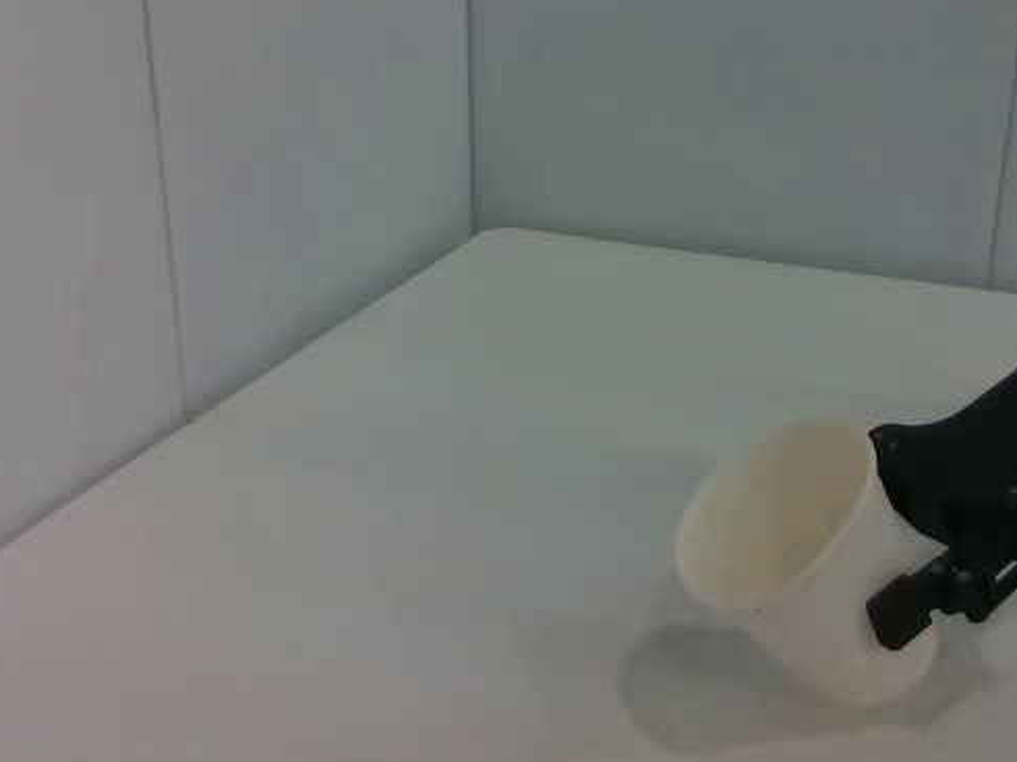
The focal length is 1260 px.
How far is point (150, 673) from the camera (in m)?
0.46
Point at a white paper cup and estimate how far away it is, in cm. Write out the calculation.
Position in the image: (788, 541)
Edge pixels: (753, 447), (846, 704)
Span in pixels = √((846 - 753)² + (704 - 447)²) = 273 px
Physical span ≈ 9.6 cm
Depth = focal length · physical span / span in pixels = 1260 · 9.6 / 273 = 44.3 cm
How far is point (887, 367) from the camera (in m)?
0.76
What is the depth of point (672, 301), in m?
0.86
